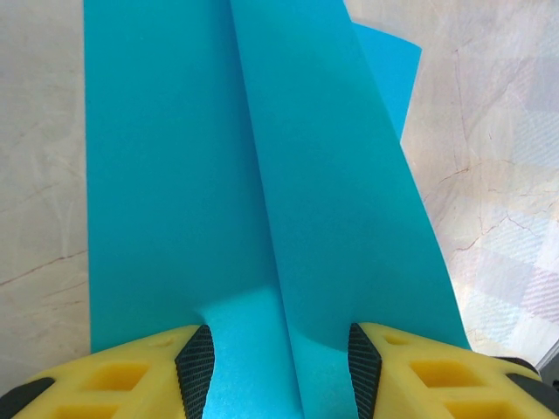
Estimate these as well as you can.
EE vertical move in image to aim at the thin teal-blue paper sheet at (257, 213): Up.
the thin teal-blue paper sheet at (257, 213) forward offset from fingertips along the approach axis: 1cm.
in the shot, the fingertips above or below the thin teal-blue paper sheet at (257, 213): Below.
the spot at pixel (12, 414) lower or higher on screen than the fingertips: Lower.
